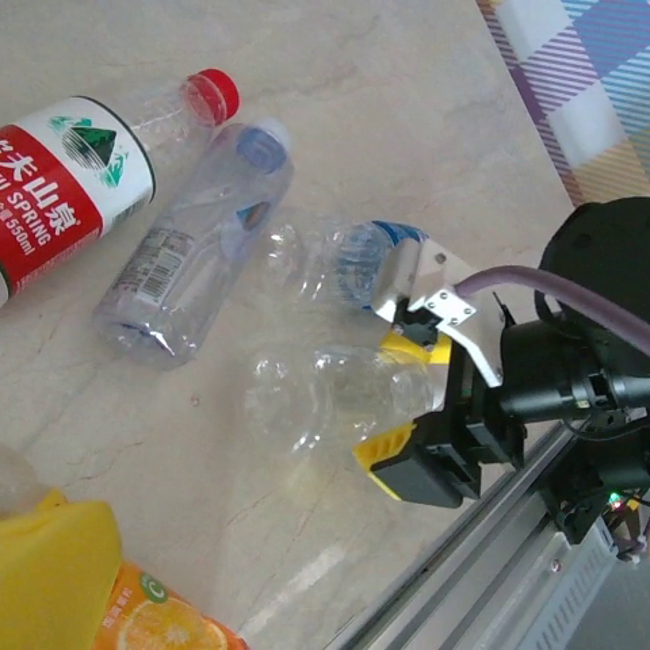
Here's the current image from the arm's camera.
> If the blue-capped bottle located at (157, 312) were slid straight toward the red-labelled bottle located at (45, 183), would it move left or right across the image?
left
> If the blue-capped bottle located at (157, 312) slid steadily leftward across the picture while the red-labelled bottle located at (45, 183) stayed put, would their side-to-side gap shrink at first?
yes
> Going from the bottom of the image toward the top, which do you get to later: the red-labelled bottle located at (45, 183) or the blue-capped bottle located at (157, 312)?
the red-labelled bottle
